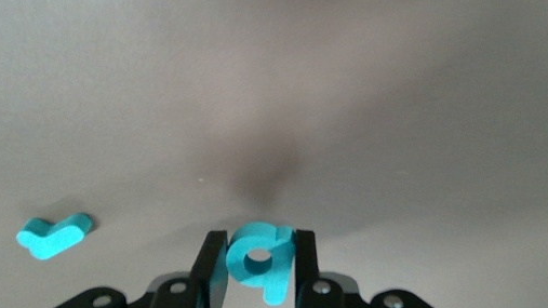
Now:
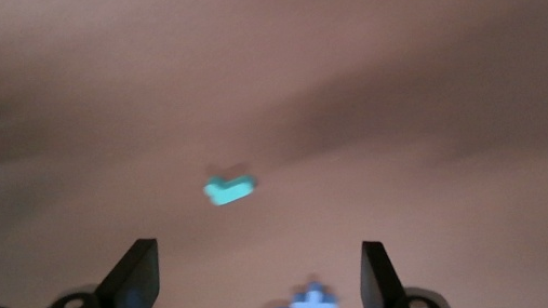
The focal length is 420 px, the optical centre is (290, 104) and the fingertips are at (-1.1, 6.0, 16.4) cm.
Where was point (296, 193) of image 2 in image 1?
[152, 235]
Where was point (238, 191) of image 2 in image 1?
[67, 238]
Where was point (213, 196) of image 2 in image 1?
[30, 247]
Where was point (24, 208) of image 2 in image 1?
out of view
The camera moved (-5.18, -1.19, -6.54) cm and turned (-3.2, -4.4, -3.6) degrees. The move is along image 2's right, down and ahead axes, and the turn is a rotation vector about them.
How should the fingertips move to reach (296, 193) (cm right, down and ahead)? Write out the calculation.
Match in image 1: (152, 235)
Lens distortion: small
Corrected for the turn = (152, 235) rotated by (3.2, 4.4, 3.6) degrees = (182, 200)
Shift in x = 182 − 296 = -114 px
Pixels from centre = 182 − 290 = -108 px
Depth = (focal length × move right − pixels from centre × move ahead) / shift = (420 × (-5.18) − (-108) × (-6.54)) / (-114) = (-2175.6 − 706.32) / (-114) = -2881.92 / (-114) = 25.3 cm
Right of the camera = (x − centre x) × depth / focal length = (296 − 290) × 25.3 / 420 = 0.4 cm
Down from the camera = (y − centre y) × depth / focal length = (193 − 104) × 25.3 / 420 = 5.4 cm
Offset = (right, down, depth) − fingertips = (0.4, 5.4, 25.3) − (-1.1, 6.0, 16.4) = (1.5, -0.6, 8.9) cm
Between the fingers? no
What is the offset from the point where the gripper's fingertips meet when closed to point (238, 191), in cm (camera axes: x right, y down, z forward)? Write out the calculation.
Match in image 1: (67, 238)
Lens distortion: small
Corrected for the turn = (67, 238) rotated by (3.2, 4.4, 3.6) degrees = (103, 196)
Shift in x = 103 − 238 = -135 px
Pixels from centre = 103 − 290 = -187 px
Depth = (focal length × move right − pixels from centre × move ahead) / shift = (420 × (-5.18) − (-187) × (-6.54)) / (-135) = (-2175.6 − 1222.98) / (-135) = -3398.58 / (-135) = 25.2 cm
Right of the camera = (x − centre x) × depth / focal length = (238 − 290) × 25.2 / 420 = -3.1 cm
Down from the camera = (y − centre y) × depth / focal length = (191 − 104) × 25.2 / 420 = 5.2 cm
Offset = (right, down, depth) − fingertips = (-3.1, 5.2, 25.2) − (-1.1, 6.0, 16.4) = (-2.0, -0.8, 8.8) cm
Between the fingers? no
